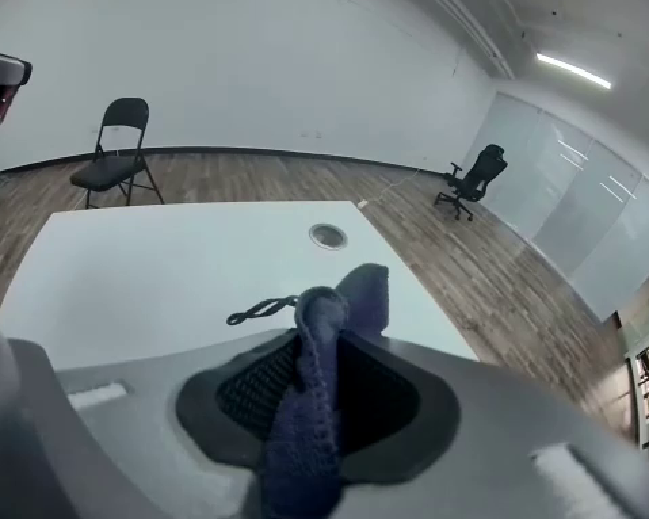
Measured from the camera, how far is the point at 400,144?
9.698 feet

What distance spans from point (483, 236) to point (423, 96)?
2.268 metres

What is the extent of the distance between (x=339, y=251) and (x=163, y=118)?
8.372ft

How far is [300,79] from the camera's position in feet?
5.786

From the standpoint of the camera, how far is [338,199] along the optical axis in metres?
1.973

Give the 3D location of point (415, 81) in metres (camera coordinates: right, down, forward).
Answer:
(1.345, -2.519, 2.166)

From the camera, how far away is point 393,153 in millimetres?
3066

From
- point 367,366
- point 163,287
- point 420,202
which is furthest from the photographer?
point 420,202

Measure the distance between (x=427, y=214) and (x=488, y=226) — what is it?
1.333 meters

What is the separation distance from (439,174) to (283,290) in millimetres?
4746

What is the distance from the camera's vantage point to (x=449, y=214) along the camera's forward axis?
2.495 meters

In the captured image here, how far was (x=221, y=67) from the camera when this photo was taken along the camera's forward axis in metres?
1.375

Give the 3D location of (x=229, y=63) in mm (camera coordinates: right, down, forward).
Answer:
(-954, -1930, 1374)

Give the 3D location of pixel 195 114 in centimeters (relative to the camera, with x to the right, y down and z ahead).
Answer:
(-138.7, -151.5, 163.2)

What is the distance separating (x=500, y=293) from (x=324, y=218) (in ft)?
6.784

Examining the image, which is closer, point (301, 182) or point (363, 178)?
point (301, 182)

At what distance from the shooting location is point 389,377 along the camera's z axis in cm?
8.3

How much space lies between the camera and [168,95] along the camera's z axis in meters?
1.357

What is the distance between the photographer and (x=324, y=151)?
102.18 inches

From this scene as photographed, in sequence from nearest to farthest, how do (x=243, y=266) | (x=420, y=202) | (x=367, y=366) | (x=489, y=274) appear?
(x=367, y=366), (x=243, y=266), (x=489, y=274), (x=420, y=202)

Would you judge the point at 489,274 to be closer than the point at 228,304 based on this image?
No

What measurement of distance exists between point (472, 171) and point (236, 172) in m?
2.786

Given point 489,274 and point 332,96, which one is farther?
point 332,96
